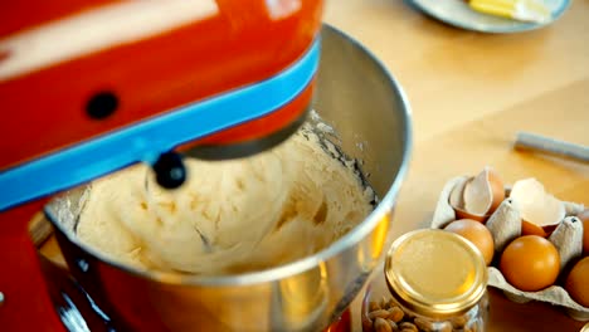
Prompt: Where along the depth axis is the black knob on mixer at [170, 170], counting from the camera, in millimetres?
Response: Close to 664 mm.

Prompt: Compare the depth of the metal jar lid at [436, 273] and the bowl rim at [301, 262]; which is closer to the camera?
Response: The bowl rim is in front.

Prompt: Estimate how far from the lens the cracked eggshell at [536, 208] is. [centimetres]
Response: Its depth is about 91.1 cm.

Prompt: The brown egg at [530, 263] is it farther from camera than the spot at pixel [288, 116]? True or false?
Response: true

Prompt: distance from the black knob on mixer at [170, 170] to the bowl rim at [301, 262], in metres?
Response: It's about 0.093 m.

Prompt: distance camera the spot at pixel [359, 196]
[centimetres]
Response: Close to 87.4 cm.

